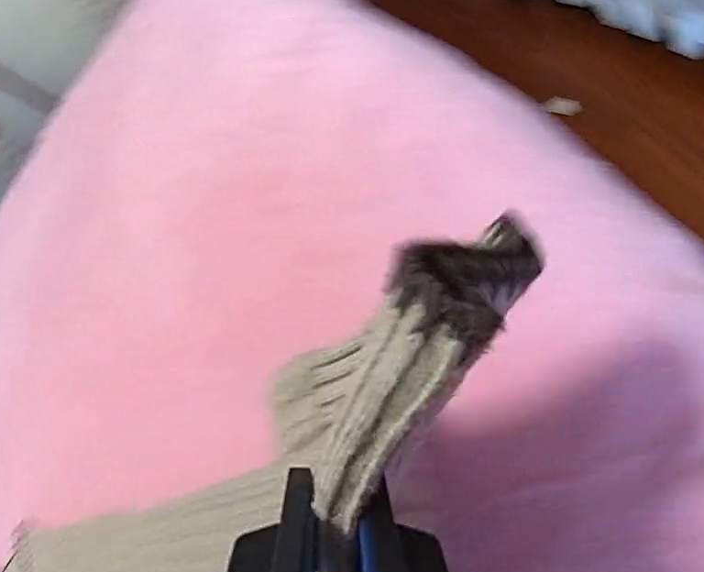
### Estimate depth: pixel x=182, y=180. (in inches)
18.9 in.

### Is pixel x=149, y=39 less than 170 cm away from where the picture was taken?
Yes.

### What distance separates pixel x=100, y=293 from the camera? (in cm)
53.1 cm.

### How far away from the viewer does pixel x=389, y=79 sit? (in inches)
13.1 in.

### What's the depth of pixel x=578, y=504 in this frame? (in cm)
17.3 cm.

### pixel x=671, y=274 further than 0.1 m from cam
Yes.

